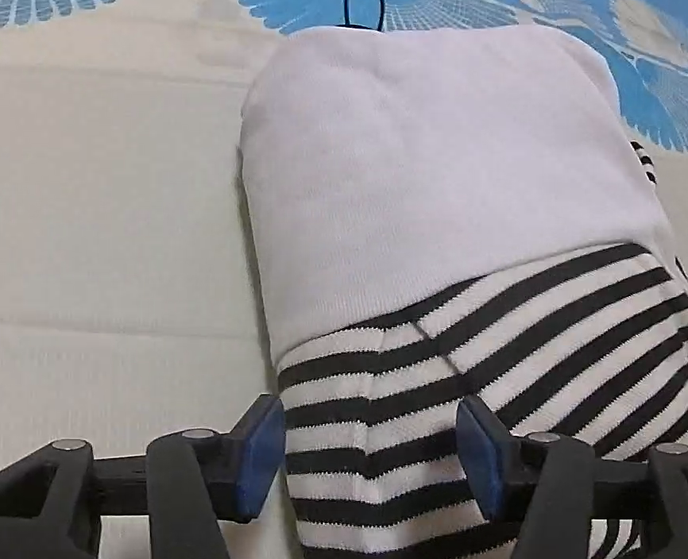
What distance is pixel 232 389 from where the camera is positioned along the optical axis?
0.24 metres

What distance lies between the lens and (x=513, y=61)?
9.98 inches

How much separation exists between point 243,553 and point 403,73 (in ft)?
0.67

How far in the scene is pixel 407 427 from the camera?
178mm

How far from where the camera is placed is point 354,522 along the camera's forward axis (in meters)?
0.17

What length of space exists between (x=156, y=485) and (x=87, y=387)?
0.15m

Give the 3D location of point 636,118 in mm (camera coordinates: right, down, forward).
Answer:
(262, -145, 470)

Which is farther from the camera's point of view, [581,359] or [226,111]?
[226,111]

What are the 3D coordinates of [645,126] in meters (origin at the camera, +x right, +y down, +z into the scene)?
(0.271, -0.138, 0.469)

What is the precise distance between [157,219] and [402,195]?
121 mm

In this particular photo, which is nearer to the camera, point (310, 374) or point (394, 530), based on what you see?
point (394, 530)

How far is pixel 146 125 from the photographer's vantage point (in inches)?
11.50

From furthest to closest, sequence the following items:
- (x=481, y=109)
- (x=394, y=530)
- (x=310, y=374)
(x=481, y=109) > (x=310, y=374) > (x=394, y=530)

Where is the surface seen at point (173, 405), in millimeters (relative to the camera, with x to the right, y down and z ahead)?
(-69, 51, 229)

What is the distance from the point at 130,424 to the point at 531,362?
0.15 metres

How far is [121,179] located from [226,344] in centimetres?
9.9

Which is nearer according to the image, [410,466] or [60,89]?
[410,466]

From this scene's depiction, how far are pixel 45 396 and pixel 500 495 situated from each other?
7.38 inches

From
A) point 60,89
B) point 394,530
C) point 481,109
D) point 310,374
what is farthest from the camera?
point 60,89

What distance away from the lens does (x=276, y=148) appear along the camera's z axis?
0.799 feet

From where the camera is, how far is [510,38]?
262mm

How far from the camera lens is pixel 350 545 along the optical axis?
0.17 m

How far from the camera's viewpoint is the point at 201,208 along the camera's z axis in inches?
10.95
